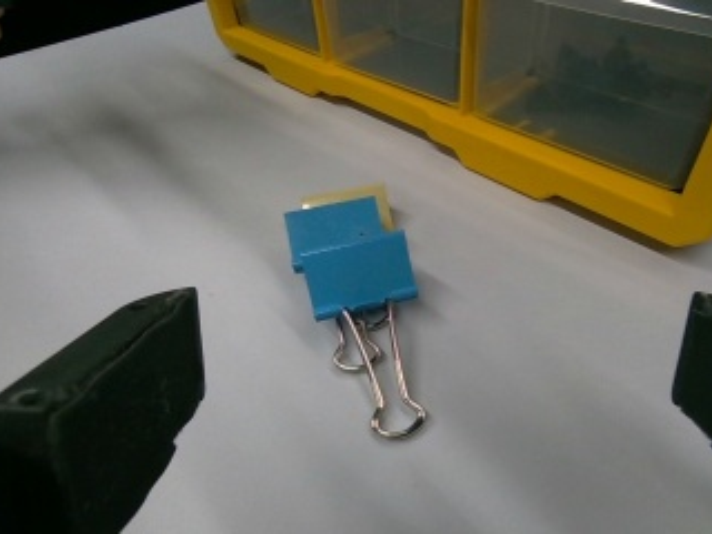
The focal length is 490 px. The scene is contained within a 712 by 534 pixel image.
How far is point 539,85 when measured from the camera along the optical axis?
0.221 meters

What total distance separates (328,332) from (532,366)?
0.266 feet

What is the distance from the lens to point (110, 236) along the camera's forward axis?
10.39 inches

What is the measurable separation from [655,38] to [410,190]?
0.421 feet

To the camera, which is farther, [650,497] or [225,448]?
[225,448]

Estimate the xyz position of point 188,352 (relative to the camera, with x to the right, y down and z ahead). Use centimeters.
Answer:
(-2.5, 1.3, 7.4)

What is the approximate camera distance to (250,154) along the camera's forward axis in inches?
12.09

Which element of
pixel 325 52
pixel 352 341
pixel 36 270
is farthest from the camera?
pixel 325 52

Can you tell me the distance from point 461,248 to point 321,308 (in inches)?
3.05

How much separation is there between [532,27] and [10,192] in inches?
12.27

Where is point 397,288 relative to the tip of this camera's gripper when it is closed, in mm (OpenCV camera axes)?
(0, 2, 76)

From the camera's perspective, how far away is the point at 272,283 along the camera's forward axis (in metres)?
0.224

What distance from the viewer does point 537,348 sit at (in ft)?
0.593

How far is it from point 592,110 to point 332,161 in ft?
0.475

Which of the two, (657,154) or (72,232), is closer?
(657,154)

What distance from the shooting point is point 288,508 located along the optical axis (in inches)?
6.01

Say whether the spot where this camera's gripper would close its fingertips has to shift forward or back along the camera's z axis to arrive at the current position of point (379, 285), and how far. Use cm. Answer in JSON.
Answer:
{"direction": "forward", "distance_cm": 7.5}

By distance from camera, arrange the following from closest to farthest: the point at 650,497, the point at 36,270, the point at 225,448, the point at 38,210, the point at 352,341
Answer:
the point at 650,497, the point at 225,448, the point at 352,341, the point at 36,270, the point at 38,210

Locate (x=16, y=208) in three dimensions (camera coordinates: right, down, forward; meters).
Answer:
(-0.198, -0.035, 0.296)

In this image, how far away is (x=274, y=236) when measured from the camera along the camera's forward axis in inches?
9.72

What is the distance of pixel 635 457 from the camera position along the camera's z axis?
0.484 ft

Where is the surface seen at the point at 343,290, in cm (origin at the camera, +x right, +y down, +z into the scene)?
(-0.4, 0.9, 18.6)

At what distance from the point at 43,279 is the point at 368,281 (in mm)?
169

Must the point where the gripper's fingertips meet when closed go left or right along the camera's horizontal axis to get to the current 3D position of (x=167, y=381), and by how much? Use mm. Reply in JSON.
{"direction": "left", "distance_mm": 43}

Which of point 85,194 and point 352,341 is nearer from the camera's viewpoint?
point 352,341

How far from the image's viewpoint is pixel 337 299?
18.6 cm

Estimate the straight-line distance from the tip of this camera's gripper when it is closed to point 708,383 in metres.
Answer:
0.056
